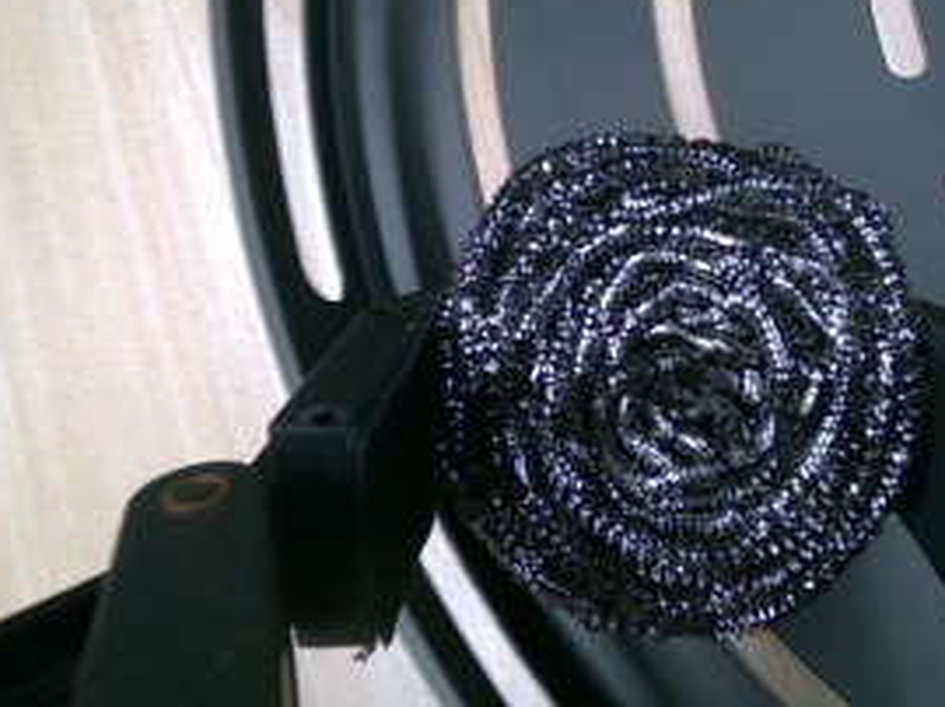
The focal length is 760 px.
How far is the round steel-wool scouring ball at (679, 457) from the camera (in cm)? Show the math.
Real span ~ 4.5 cm
Edge pixels: (675, 636), (688, 142)
Apparent span = sqrt((688 - 675)**2 + (636 - 142)**2) = 494 px
Depth = focal length * real span / apparent span = 760 * 4.5 / 494 = 6.9 cm
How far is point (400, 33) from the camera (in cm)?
15.5
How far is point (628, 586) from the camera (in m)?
0.07
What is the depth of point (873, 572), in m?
0.13
